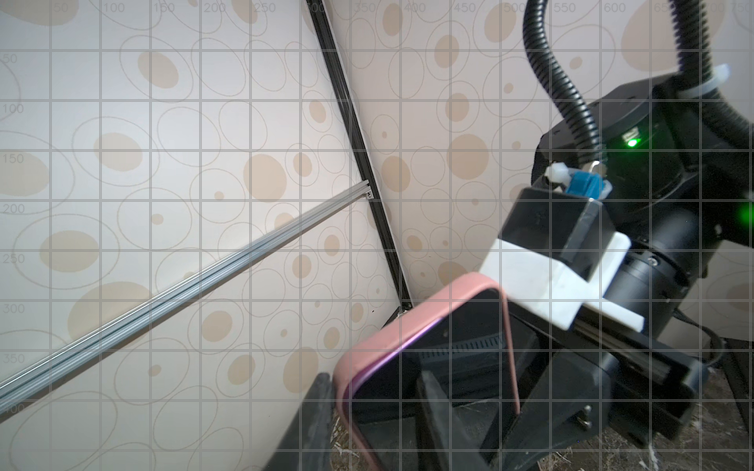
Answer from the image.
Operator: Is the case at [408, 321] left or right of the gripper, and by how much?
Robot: 0.014m right.
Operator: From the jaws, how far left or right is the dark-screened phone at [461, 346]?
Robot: 0.035m right.
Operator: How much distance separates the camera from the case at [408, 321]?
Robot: About 0.095m.
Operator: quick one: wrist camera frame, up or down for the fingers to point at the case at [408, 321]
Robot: Up.
